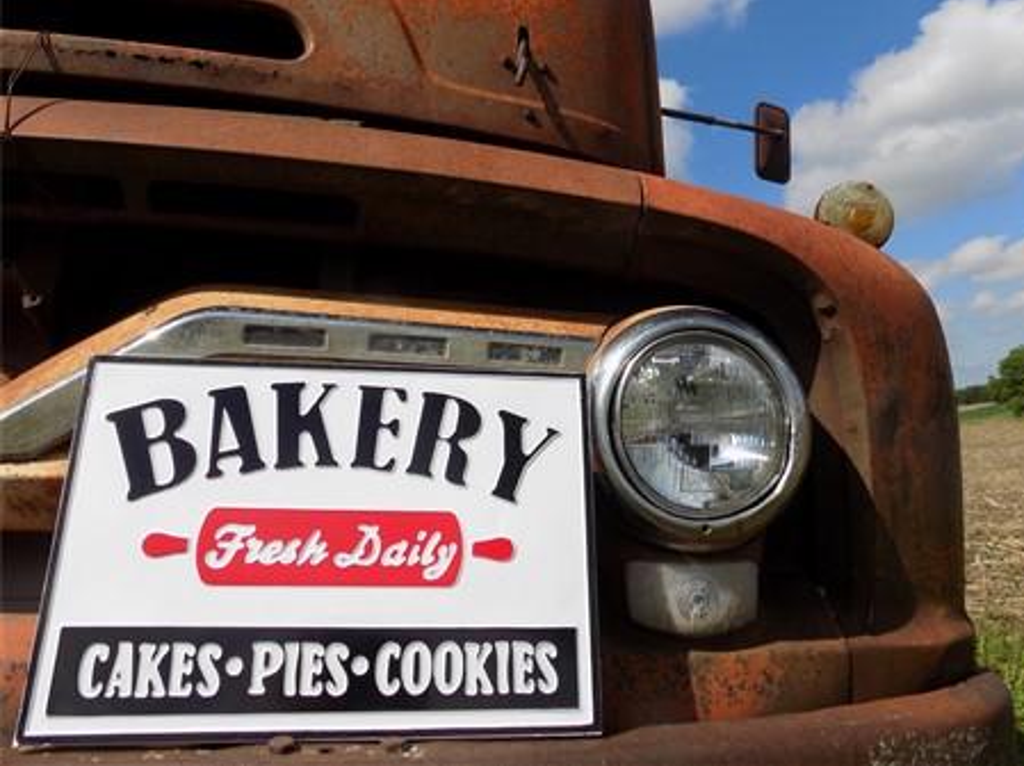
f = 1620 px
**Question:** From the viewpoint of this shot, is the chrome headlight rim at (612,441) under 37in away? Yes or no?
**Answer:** No

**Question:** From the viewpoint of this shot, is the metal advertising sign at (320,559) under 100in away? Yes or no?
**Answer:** Yes

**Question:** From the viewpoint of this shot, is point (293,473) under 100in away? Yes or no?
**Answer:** Yes

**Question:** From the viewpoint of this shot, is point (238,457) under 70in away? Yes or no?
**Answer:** Yes

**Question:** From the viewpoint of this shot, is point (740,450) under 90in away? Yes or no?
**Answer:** Yes

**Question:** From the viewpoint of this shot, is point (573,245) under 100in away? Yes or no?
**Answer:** Yes

